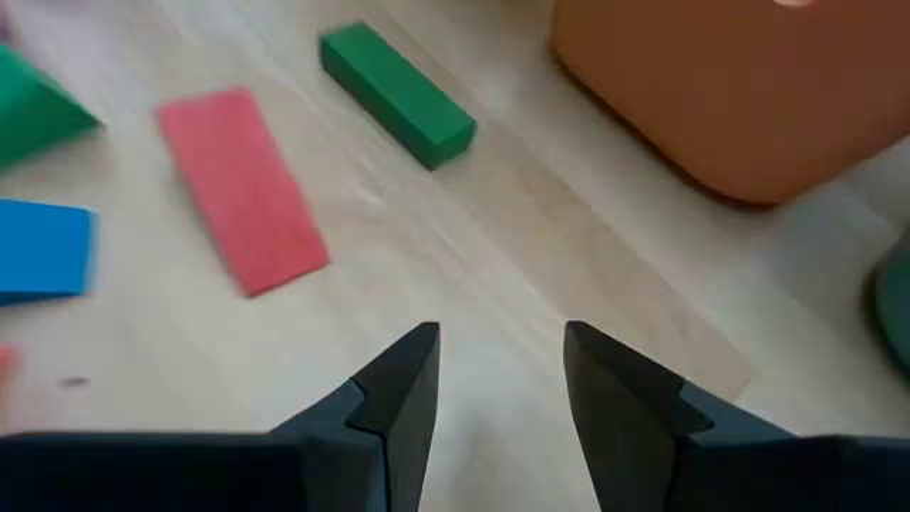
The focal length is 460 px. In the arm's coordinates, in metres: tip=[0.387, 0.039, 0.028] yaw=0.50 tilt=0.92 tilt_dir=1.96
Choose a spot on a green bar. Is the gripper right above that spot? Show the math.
Green bar: at (431, 125)
Going straight down, the gripper lands at: (473, 383)
Error right in the picture ~ -0.018 m
Error up in the picture ~ 0.096 m
Picture right, in the arm's axes = (cos(yaw), sin(yaw)) = (cos(0.50), sin(0.50)) = (0.878, 0.479)
Picture up, in the arm's axes = (-sin(yaw), cos(yaw)) = (-0.479, 0.878)
Move = error right * picture right + error up * picture up = -0.018 * (0.878, 0.479) + 0.096 * (-0.479, 0.878) = (-0.062, 0.076) m
New position = tip + move = (0.387, 0.039) + (-0.062, 0.076) = (0.325, 0.115) m
Length of the move = sqrt((-0.062)**2 + 0.076**2) = 0.098 m
Lined up (within 0.02 m)? 0.098 >= 0.02, so no
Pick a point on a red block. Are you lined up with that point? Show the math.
Red block: at (250, 205)
Going straight down, the gripper lands at: (473, 383)
Error right in the picture ~ -0.073 m
Error up in the picture ~ 0.046 m
Picture right, in the arm's axes = (cos(yaw), sin(yaw)) = (cos(0.50), sin(0.50)) = (0.878, 0.479)
Picture up, in the arm's axes = (-sin(yaw), cos(yaw)) = (-0.479, 0.878)
Move = error right * picture right + error up * picture up = -0.073 * (0.878, 0.479) + 0.046 * (-0.479, 0.878) = (-0.086, 0.005) m
New position = tip + move = (0.387, 0.039) + (-0.086, 0.005) = (0.301, 0.044) m
Length of the move = sqrt((-0.086)**2 + 0.005**2) = 0.086 m
Lined up (within 0.02 m)? 0.086 >= 0.02, so no
